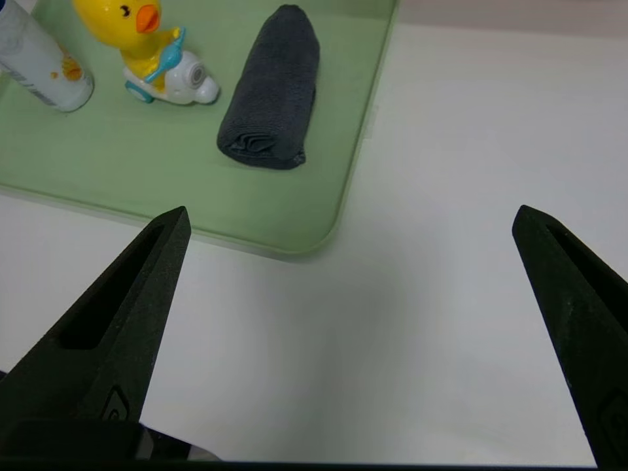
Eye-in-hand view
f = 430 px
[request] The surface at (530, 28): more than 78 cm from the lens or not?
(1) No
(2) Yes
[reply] 1
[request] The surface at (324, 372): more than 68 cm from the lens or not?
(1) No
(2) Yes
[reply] 1
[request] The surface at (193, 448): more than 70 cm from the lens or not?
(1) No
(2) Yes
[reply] 1
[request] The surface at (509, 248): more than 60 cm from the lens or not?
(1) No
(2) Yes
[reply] 1
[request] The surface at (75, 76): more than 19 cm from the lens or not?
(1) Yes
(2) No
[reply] 1
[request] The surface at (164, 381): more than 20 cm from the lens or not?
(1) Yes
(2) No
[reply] 1
